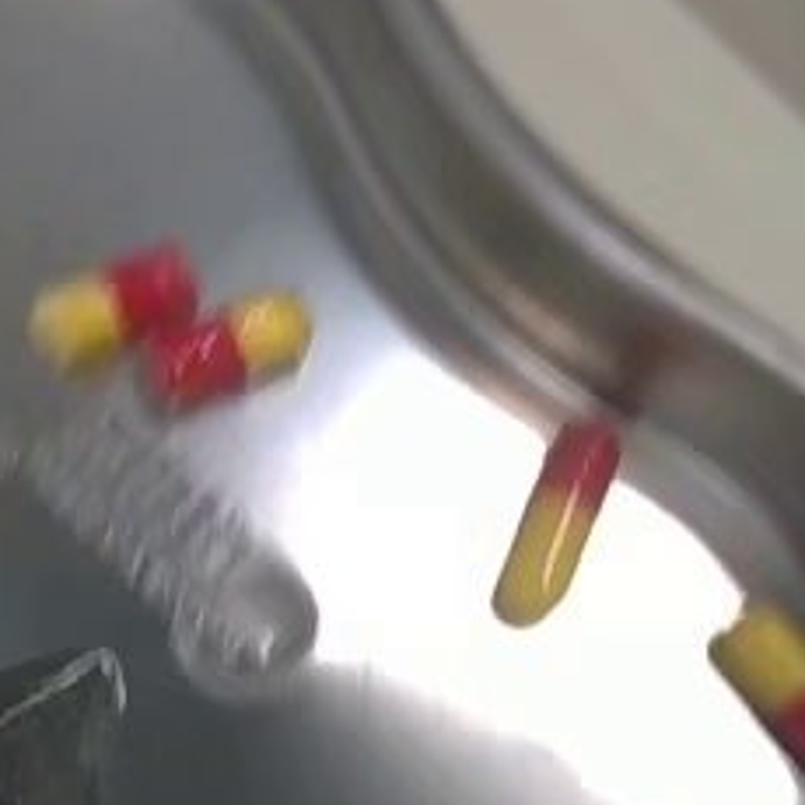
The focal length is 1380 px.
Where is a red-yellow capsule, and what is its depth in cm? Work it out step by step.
Position in the image: (582, 460)
Opposite edges: (517, 624), (596, 426)
Span in pixels = √((596 − 517)² + (624 − 426)²) = 213 px
Actual span ≈ 2.4 cm
Distance from the camera = focal length × actual span ÷ span in pixels = 1380 × 2.4 ÷ 213 = 15.5 cm
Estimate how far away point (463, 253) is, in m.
0.156
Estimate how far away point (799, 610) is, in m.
0.153
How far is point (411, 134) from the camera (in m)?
0.151
